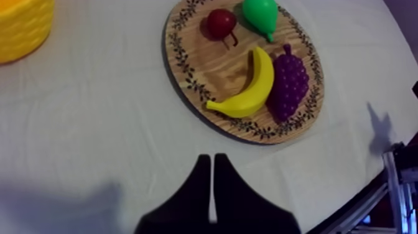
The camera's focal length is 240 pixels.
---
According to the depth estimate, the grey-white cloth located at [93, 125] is thirty-one centimetres from the camera.
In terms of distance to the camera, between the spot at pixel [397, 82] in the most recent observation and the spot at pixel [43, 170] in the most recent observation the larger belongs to the spot at pixel [397, 82] in the most recent observation.
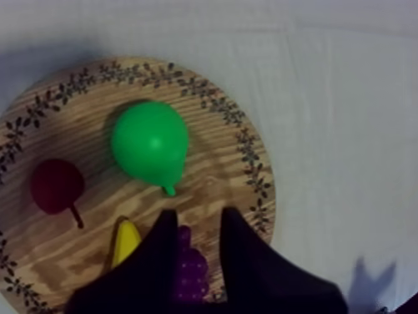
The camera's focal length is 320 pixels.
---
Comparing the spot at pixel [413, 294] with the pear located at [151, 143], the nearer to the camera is the pear located at [151, 143].
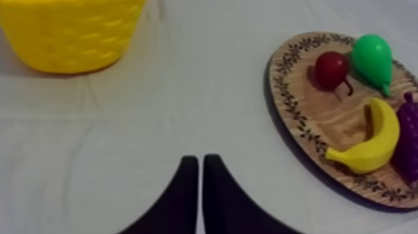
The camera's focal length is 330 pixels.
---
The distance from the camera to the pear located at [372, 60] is forty-six centimetres.
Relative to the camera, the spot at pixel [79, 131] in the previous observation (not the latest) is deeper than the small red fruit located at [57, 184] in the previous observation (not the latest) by four centimetres.
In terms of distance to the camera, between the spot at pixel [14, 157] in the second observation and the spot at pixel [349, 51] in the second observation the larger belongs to the spot at pixel [349, 51] in the second observation.
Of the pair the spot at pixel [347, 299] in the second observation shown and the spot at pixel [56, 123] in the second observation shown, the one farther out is the spot at pixel [347, 299] in the second observation shown.
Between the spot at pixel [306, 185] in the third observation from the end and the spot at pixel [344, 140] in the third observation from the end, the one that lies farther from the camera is the spot at pixel [344, 140] in the third observation from the end.
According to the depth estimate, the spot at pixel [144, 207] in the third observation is thirty centimetres from the camera.
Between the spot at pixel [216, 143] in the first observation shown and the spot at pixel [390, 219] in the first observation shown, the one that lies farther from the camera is the spot at pixel [390, 219] in the first observation shown.
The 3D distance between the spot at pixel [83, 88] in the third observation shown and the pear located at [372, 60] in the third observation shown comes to forty-one centimetres.
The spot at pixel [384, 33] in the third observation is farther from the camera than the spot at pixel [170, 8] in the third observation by nine centimetres.
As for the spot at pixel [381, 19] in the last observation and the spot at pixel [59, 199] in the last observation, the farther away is the spot at pixel [381, 19] in the last observation.
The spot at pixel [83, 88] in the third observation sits thirty-nine centimetres from the camera.
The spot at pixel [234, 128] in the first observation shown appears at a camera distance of thirty-six centimetres.
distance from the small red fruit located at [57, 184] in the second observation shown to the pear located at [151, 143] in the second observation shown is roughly nine centimetres
